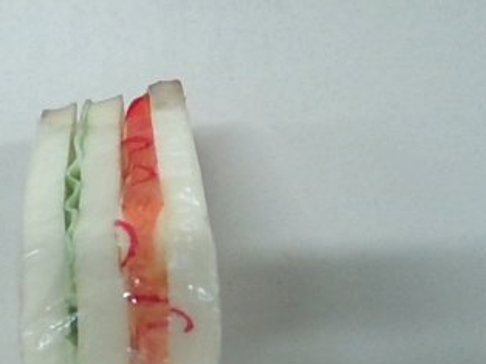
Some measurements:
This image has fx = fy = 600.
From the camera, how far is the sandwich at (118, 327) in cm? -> 13.8 cm.
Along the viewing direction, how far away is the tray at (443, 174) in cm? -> 26.5 cm.
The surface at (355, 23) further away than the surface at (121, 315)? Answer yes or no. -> Yes.
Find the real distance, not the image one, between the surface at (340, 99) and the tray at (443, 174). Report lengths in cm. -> 5.4 cm.
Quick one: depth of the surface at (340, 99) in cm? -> 25.9 cm.
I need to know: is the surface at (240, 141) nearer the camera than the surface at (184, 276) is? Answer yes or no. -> No.
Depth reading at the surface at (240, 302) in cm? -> 25.7 cm.
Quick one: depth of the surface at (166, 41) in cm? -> 25.1 cm.
